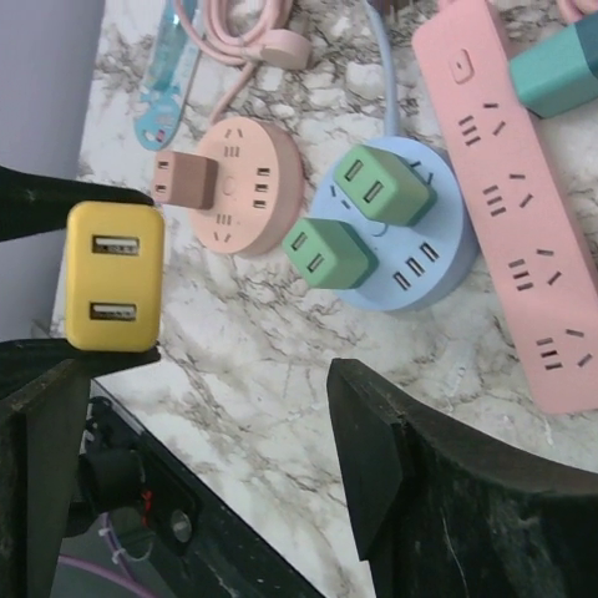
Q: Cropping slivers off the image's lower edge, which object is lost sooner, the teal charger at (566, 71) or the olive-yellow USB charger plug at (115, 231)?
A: the olive-yellow USB charger plug
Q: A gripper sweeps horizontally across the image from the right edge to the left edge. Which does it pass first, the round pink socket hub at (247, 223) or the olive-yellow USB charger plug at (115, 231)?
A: the round pink socket hub
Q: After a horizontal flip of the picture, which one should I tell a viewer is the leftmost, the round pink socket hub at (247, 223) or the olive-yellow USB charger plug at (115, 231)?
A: the round pink socket hub
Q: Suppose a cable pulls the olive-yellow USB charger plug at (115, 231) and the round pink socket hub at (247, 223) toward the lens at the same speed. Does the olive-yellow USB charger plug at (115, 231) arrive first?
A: yes
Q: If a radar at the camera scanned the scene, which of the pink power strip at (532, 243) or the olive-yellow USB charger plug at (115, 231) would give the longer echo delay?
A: the pink power strip
